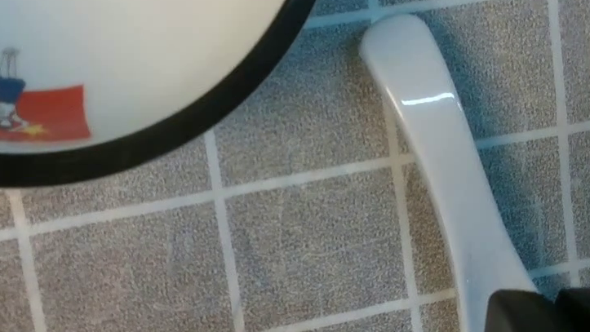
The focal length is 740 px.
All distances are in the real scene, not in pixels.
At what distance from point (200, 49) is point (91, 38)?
1.27 inches

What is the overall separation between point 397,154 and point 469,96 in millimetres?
25

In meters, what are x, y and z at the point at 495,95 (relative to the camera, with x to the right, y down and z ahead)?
(0.054, -0.019, 0.201)

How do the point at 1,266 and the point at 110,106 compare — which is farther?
the point at 1,266

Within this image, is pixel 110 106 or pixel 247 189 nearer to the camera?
pixel 110 106

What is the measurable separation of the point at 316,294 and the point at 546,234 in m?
0.07

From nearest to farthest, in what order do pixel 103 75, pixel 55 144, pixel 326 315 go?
pixel 55 144 < pixel 103 75 < pixel 326 315

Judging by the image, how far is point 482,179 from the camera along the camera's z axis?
189 millimetres

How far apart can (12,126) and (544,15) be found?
14.0 cm

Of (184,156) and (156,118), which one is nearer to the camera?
(156,118)

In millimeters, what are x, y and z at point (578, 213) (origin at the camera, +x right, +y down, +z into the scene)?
(79, 13, 212)

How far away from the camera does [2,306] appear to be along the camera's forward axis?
0.571 ft

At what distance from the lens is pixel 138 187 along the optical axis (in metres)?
0.18

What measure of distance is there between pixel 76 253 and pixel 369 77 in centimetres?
8.6

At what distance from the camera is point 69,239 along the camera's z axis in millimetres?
176

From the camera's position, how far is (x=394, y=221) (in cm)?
19.7

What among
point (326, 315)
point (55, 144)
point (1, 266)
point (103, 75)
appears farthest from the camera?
point (326, 315)

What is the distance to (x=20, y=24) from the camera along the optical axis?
0.15m

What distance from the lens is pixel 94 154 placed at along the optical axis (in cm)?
12.5

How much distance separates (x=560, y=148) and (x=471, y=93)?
1.22 inches

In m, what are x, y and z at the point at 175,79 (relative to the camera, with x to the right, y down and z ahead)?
(-0.022, -0.016, 0.135)

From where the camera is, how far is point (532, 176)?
20.6cm

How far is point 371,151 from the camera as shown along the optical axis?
0.637ft
